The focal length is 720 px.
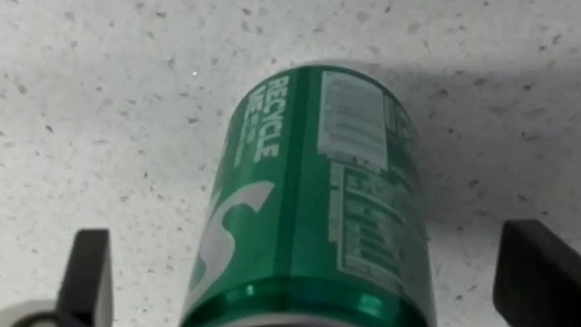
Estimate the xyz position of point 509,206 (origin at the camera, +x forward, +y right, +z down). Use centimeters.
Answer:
(24.3, 6.7, 1.4)

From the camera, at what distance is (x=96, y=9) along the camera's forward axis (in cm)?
21.3

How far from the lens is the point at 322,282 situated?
156 mm

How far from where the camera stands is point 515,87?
22.0 cm

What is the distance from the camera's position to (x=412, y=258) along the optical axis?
0.175 m

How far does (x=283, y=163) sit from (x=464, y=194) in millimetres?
79

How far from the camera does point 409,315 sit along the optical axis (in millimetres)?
160

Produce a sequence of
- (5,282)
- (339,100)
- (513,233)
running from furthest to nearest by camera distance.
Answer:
(5,282) → (339,100) → (513,233)

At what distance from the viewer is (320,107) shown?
0.668ft

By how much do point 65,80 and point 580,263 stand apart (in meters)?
0.156

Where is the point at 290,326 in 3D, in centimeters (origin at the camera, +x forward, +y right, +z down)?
(15.1, 0.0, 3.4)

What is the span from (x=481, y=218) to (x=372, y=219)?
0.083m

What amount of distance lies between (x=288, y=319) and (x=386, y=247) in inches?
1.25

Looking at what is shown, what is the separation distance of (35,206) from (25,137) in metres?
0.031

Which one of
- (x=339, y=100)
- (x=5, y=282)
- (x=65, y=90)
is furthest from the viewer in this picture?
(x=5, y=282)

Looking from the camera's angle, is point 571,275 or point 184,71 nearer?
point 571,275

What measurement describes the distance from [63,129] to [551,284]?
0.159 m

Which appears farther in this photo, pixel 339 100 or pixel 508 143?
pixel 508 143

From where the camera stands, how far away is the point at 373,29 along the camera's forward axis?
0.212 m

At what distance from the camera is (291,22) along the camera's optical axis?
212 mm

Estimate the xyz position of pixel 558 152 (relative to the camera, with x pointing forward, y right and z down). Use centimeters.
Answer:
(23.1, 7.7, -0.3)

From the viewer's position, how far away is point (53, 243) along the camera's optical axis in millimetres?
267
